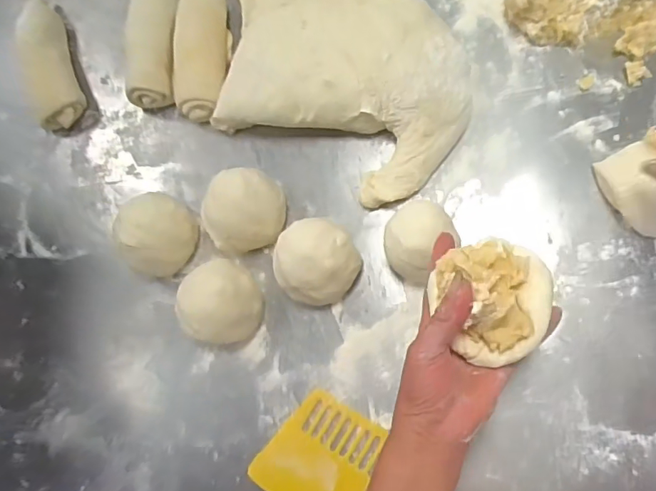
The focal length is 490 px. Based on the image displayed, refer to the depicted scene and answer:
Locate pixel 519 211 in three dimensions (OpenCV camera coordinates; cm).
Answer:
(20.4, -3.6, 50.6)

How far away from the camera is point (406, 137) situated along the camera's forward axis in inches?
20.45

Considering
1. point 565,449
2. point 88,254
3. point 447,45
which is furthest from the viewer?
point 88,254

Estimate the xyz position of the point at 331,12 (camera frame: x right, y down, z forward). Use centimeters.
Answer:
(0.9, -23.7, 53.7)

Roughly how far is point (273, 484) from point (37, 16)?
58.2 cm

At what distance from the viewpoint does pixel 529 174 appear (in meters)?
0.512

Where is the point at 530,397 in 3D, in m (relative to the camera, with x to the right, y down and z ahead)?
(0.205, 0.153, 0.463)

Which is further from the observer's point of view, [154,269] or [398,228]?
[154,269]

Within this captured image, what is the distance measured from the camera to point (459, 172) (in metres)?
0.530

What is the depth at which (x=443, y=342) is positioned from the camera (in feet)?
1.151

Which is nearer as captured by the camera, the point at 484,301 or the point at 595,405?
the point at 484,301

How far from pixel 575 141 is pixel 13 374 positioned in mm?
668

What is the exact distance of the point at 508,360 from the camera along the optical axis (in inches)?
14.35

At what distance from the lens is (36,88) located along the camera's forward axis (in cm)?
61.8

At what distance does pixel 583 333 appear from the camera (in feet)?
1.523

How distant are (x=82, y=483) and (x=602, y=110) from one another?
67.8 centimetres

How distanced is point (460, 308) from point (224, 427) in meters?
0.307

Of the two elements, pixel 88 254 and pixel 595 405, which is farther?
pixel 88 254

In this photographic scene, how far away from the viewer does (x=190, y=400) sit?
0.536m

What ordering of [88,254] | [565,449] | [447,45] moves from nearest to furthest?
1. [565,449]
2. [447,45]
3. [88,254]

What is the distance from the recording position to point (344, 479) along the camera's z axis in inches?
18.92

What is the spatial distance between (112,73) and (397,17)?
0.350 m

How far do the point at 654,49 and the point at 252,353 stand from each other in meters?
0.534
